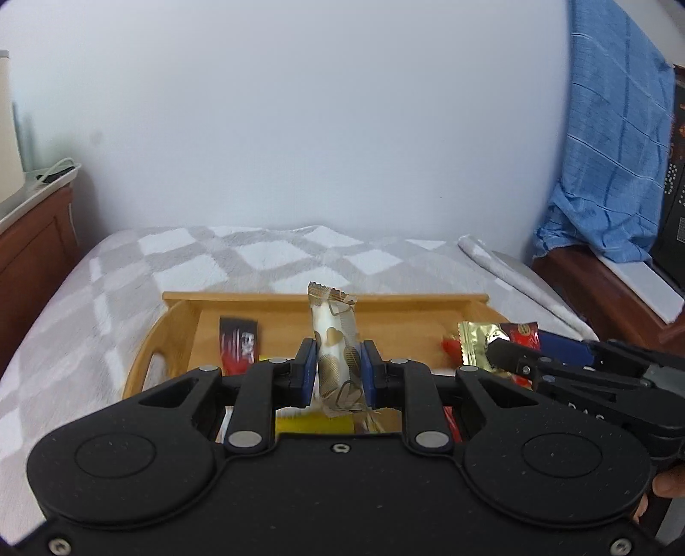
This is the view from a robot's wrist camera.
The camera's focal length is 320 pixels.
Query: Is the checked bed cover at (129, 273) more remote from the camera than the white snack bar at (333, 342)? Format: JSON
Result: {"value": true}
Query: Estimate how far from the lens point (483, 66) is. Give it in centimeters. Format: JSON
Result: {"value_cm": 43.3}
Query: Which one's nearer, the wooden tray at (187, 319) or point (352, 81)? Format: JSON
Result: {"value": "wooden tray at (187, 319)"}
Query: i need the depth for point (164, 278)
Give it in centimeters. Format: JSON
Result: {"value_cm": 37.0}
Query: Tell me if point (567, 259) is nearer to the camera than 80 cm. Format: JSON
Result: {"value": true}
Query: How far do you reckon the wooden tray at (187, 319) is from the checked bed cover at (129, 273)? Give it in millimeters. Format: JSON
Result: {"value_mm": 170}
